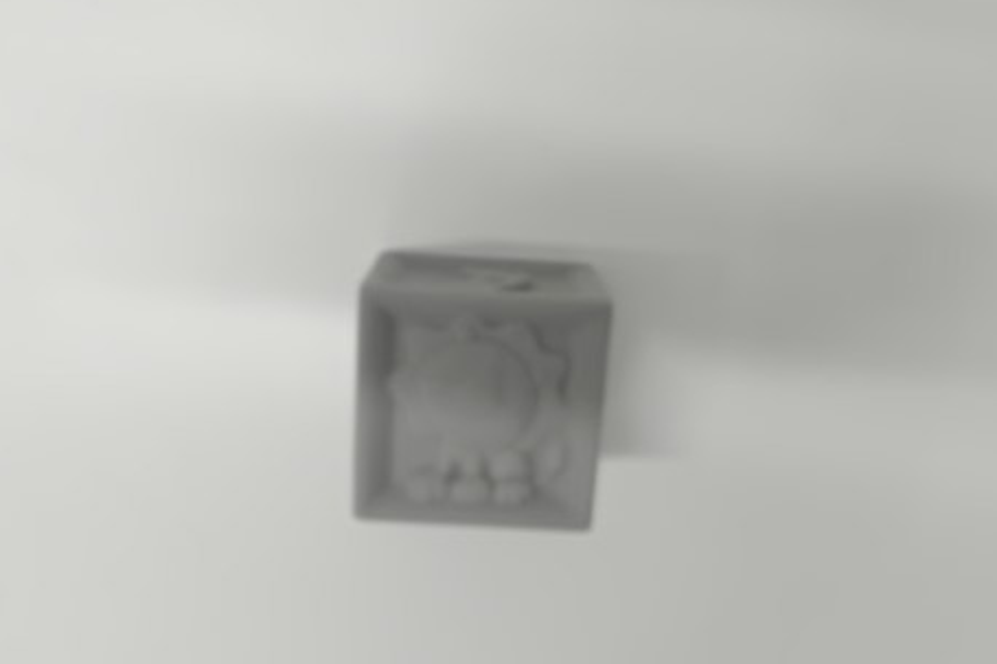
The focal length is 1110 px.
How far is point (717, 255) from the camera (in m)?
0.283
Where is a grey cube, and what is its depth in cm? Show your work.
Position in the image: (483, 351)
Opposite edges: (358, 383), (601, 396)
Apparent size = sqrt((601 - 358)^2 + (396 - 383)^2) = 243 px
Real size: about 5.3 cm
Depth = focal length * real size / apparent size = 1110 * 5.3 / 243 = 24.2 cm
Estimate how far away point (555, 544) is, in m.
0.306
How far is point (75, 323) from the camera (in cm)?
29.1
